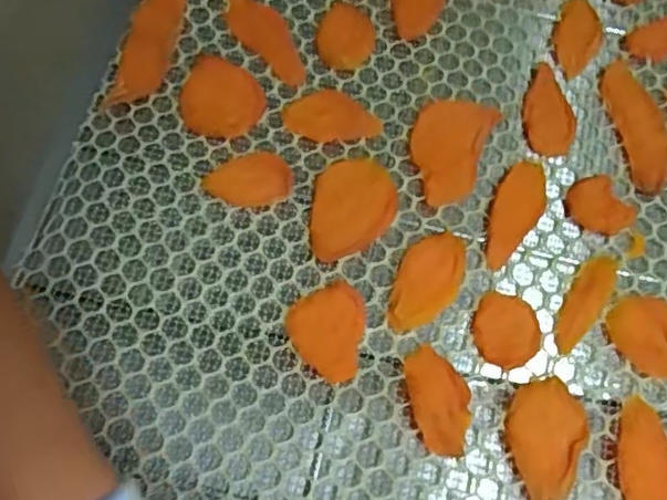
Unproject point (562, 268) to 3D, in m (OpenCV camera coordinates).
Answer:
(0.182, 0.014, 0.530)

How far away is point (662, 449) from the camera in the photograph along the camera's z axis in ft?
1.552

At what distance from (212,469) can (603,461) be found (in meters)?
0.277

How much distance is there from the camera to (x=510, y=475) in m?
0.476

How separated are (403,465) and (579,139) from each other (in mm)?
309

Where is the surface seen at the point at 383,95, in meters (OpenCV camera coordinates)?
(0.043, -0.134, 0.580)

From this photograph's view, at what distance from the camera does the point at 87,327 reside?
19.73 inches

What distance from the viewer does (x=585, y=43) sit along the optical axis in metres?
0.588

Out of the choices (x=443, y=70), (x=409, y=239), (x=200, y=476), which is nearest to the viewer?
(x=200, y=476)

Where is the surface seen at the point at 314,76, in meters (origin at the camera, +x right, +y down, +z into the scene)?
(-0.017, -0.152, 0.588)

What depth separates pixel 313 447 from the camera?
478mm

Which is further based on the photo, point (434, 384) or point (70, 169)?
point (70, 169)

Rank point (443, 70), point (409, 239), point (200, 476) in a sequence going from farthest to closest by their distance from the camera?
point (443, 70), point (409, 239), point (200, 476)

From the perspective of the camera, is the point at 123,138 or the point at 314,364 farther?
the point at 123,138

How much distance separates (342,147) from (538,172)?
0.534ft

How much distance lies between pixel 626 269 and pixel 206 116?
366 mm

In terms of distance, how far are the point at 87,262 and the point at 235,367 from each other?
0.461 ft

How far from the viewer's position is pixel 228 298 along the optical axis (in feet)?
1.709

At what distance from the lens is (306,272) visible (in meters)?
0.524

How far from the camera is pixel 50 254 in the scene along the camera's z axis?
0.512 meters

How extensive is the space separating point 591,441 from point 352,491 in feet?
0.577

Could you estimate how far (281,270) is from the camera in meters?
0.526
